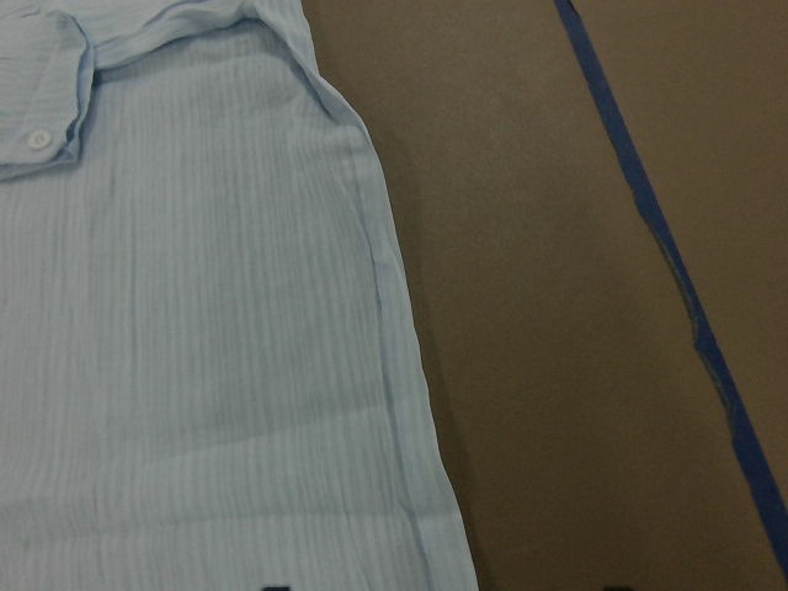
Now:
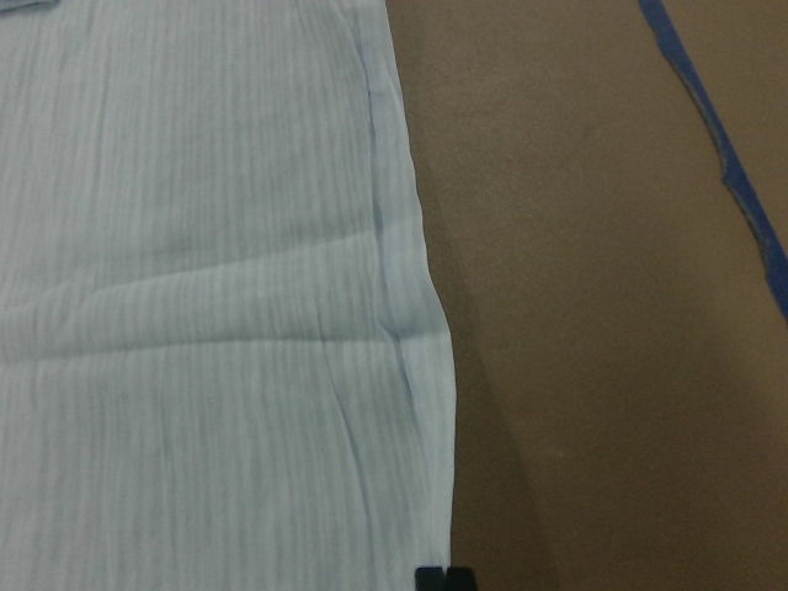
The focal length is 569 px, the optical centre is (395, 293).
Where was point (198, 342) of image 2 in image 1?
[239, 517]
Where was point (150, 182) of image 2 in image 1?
[183, 355]
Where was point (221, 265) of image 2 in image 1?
[252, 439]
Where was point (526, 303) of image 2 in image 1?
[522, 474]
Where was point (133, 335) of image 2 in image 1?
[181, 510]
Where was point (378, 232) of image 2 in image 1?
[390, 406]
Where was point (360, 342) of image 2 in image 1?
[380, 517]
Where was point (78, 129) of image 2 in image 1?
[112, 301]
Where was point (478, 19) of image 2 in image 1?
[469, 178]
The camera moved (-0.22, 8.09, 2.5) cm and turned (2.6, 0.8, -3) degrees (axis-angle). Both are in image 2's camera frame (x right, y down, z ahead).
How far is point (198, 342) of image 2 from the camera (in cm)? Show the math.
Match in image 1: (239, 517)
Lens distortion: small
Without the rotation = (239, 517) rotated by (-2.6, -0.8, 3) degrees = (215, 539)
Disparity in y = 539 - 342 = 197 px
Pixels from centre = 539 - 293 = 246 px
Depth = (focal length * move down - pixels from centre * move ahead) / disparity = (569 * 8.09 - 246 * 2.5) / 197 = (4603.21 - 615) / 197 = 3988.21 / 197 = 20.2 cm
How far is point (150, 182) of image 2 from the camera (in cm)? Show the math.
Match in image 1: (183, 355)
Lens distortion: small
Without the rotation = (183, 355) rotated by (-2.6, -0.8, 3) degrees = (169, 370)
Disparity in y = 370 - 182 = 188 px
Pixels from centre = 370 - 293 = 77 px
Depth = (focal length * move down - pixels from centre * move ahead) / disparity = (569 * 8.09 - 77 * 2.5) / 188 = (4603.21 - 192.5) / 188 = 4410.71 / 188 = 23.5 cm
